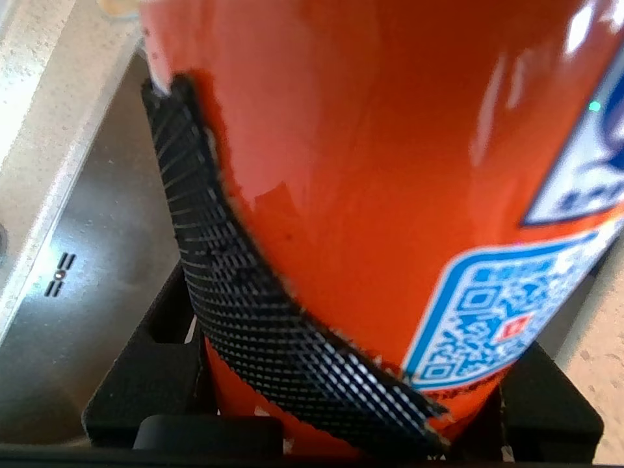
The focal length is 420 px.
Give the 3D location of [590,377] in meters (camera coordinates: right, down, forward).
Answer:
(0.142, 0.074, 0.224)

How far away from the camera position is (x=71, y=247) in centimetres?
40.1

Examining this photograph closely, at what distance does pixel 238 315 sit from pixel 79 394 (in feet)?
1.736

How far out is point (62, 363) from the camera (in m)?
0.446

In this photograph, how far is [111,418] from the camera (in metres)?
0.072

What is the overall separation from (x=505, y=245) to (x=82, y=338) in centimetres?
50.7

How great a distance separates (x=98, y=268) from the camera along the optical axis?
43.5 cm

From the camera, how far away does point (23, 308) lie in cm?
38.4

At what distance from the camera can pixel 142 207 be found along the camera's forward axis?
1.485 feet

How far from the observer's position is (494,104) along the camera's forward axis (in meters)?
0.044

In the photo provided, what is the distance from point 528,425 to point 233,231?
0.205 feet

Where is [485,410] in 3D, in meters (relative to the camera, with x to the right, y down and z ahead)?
(0.032, 0.033, 0.080)

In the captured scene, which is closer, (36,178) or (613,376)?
(613,376)

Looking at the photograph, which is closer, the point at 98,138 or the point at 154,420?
the point at 154,420

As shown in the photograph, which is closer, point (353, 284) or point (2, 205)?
point (353, 284)

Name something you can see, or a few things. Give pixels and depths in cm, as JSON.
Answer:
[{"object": "orange bottle", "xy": [385, 163], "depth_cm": 4.8}]

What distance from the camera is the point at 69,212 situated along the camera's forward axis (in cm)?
38.7

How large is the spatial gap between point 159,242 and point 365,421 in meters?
0.464
